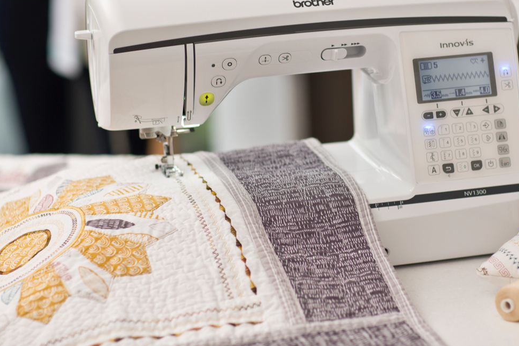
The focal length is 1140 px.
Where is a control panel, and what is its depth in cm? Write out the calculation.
Position in the image: (463, 104)
Endpoints: (451, 31), (475, 177)
Span in the image = sqrt((475 - 451)^2 + (177 - 31)^2) = 148 px
Physical span: about 14.7 cm
Depth = focal length * physical span / span in the image = 1140 * 14.7 / 148 = 113.2 cm
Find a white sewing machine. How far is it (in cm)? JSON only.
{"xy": [355, 26], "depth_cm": 110.4}
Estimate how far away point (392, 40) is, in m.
1.116
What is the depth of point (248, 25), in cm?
107.3
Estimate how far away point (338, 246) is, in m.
1.051
